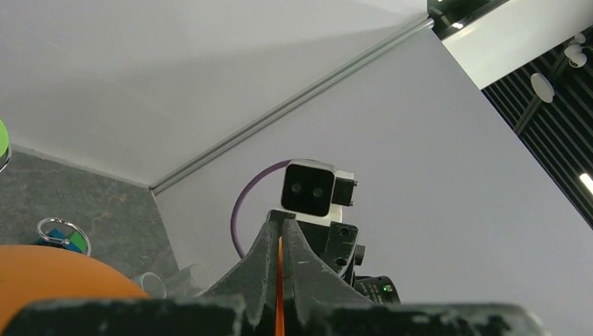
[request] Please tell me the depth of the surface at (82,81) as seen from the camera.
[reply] The surface at (82,81) lies at roughly 724 millimetres from the camera.
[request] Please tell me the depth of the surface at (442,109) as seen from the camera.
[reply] The surface at (442,109) lies at roughly 969 millimetres from the camera.
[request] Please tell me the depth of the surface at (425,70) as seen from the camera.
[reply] The surface at (425,70) lies at roughly 1009 millimetres from the camera.
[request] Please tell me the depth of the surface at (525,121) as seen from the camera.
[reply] The surface at (525,121) lies at roughly 3019 millimetres from the camera.
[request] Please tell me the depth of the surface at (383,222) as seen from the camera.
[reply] The surface at (383,222) lies at roughly 945 millimetres from the camera.
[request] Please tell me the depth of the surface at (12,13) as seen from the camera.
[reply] The surface at (12,13) lies at roughly 564 millimetres from the camera.
